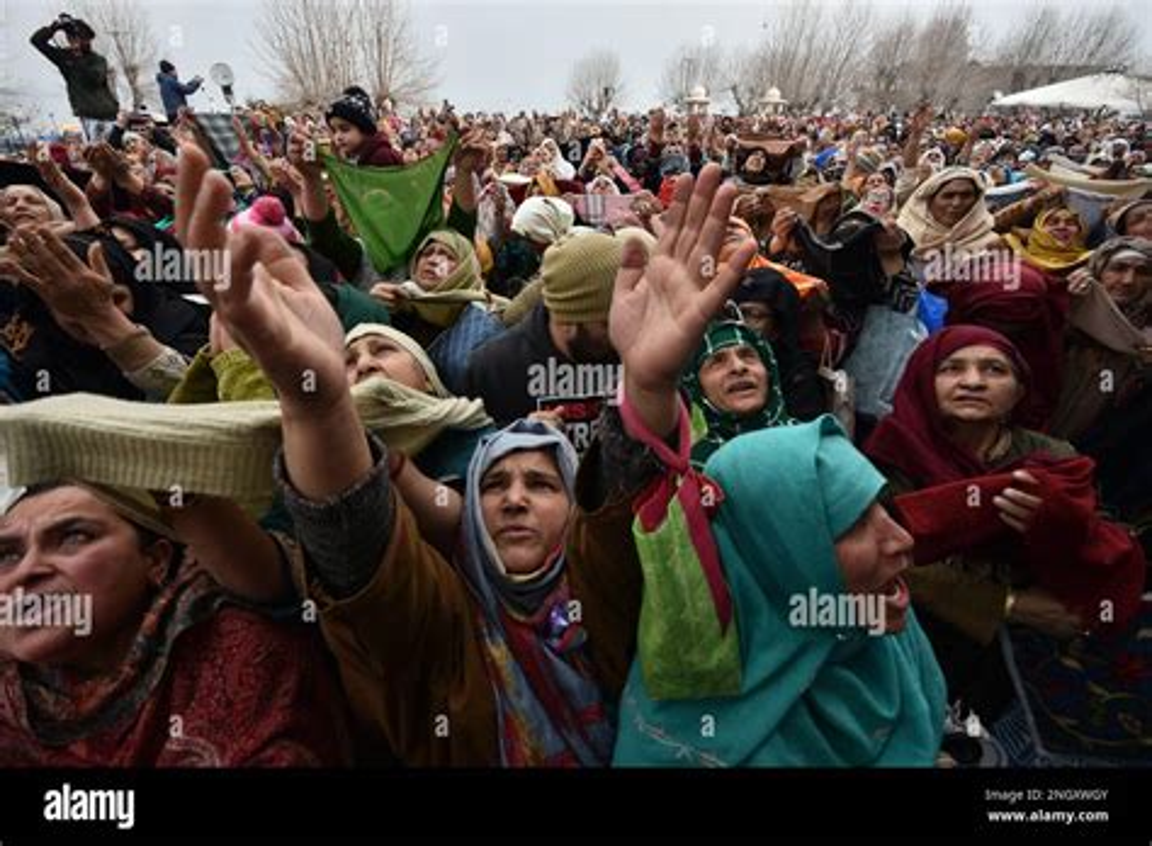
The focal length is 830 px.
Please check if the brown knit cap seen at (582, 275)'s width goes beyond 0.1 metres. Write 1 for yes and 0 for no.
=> 1
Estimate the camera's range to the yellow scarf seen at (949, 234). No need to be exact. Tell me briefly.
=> Depth: 2.7 metres.
